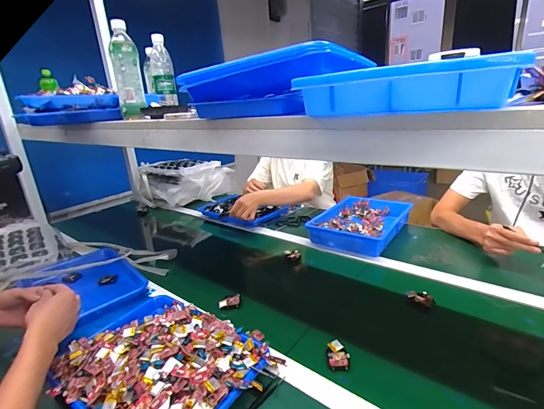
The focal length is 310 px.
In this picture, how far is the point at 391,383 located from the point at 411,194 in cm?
236.0

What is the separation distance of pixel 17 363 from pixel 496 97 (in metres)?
0.679

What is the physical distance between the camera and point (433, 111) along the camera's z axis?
29.9 centimetres

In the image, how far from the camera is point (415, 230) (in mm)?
1048

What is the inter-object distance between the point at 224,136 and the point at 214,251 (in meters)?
1.080

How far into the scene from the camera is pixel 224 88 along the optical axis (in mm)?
511

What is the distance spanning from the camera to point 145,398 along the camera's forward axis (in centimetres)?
42.2

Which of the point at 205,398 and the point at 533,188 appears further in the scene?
the point at 533,188

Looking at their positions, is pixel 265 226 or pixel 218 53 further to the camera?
pixel 218 53

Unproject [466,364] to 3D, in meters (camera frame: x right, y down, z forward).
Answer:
(0.636, 0.522, 1.008)

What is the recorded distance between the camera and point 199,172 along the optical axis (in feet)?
4.456

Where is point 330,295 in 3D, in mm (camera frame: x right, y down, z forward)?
(270, 420, 1423)

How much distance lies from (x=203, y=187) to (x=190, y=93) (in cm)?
94.8

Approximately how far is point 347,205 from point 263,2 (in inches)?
82.34

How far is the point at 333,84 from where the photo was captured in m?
0.328

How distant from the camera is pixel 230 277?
1.705 m

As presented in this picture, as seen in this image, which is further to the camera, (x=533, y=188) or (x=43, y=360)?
(x=533, y=188)

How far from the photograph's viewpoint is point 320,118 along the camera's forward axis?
14.42 inches

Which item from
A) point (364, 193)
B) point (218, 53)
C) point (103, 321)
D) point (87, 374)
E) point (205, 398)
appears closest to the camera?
point (205, 398)

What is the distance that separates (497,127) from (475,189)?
83.2 centimetres

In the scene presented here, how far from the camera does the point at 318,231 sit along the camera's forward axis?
937mm

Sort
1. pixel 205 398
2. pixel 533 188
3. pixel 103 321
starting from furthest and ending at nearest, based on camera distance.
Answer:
pixel 533 188, pixel 103 321, pixel 205 398

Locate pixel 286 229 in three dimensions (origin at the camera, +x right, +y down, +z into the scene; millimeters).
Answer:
(50, 89, 1084)
